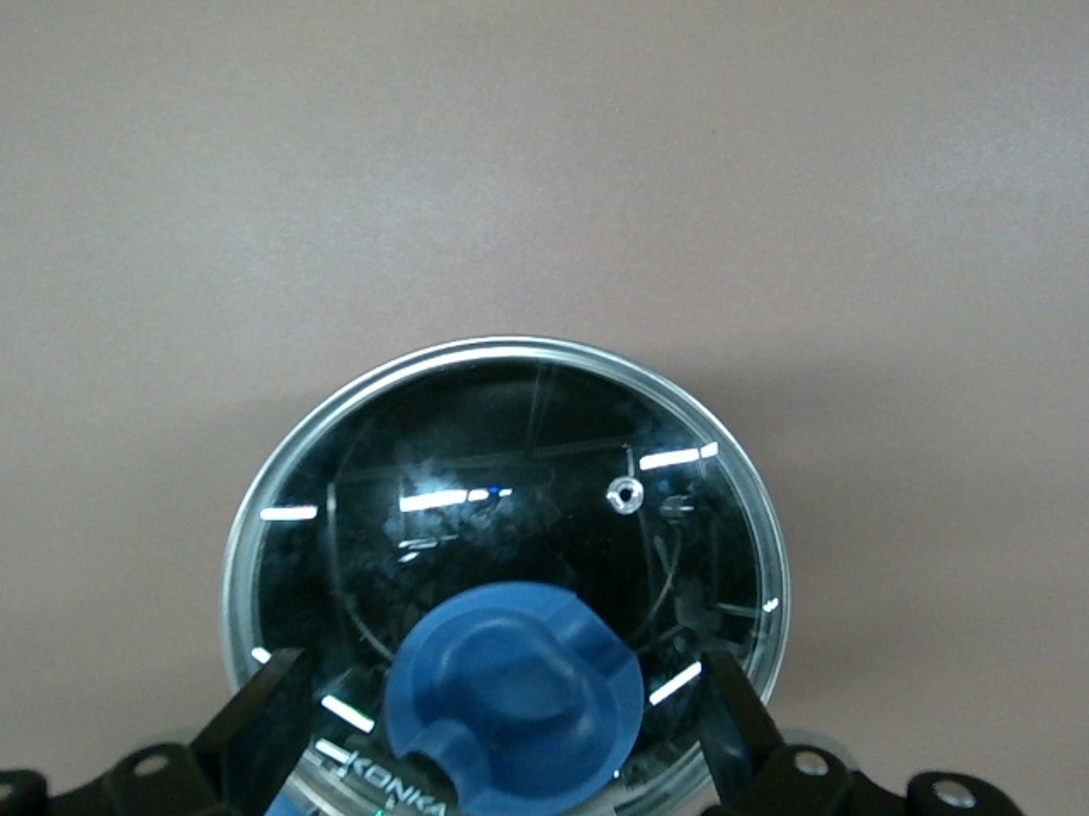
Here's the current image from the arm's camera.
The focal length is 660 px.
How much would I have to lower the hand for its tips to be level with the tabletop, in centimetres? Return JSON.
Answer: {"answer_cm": 12.2}
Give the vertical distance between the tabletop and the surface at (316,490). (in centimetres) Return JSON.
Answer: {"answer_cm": 8.1}
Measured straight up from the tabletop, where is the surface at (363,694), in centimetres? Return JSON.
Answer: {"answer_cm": 8.3}
